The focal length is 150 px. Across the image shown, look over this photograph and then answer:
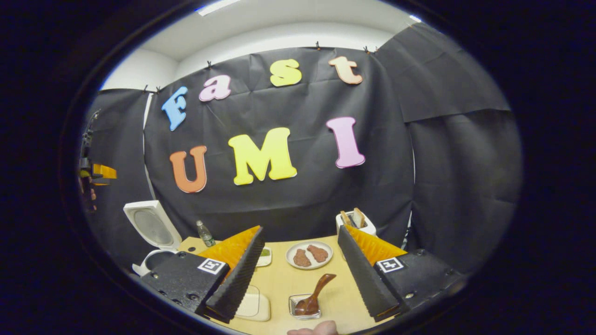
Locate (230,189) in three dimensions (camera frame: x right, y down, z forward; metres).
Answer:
(-0.393, 0.126, 0.799)

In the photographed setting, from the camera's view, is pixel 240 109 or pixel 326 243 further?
pixel 240 109

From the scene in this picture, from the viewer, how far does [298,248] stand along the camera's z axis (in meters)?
0.619

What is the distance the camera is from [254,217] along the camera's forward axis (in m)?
0.796

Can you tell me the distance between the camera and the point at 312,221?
804mm

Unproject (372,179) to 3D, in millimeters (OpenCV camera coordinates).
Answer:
(435, 60, 800)

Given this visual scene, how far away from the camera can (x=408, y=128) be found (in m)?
0.782

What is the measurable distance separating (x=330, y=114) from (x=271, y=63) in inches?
23.93

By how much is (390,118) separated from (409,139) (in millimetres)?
201

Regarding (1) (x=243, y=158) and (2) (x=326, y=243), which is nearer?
(2) (x=326, y=243)

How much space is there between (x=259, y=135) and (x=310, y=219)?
2.020 feet

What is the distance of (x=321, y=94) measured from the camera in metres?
0.800

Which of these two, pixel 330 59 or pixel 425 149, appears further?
pixel 330 59

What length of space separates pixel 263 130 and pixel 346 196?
2.059ft

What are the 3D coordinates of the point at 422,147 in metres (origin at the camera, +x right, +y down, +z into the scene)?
(0.761, -0.157, 0.673)

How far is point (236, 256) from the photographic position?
84 millimetres

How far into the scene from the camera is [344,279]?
377 mm

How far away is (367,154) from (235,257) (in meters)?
0.860

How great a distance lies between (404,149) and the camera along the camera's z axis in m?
0.785

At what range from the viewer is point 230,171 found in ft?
2.628

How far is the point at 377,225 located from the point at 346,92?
988 mm
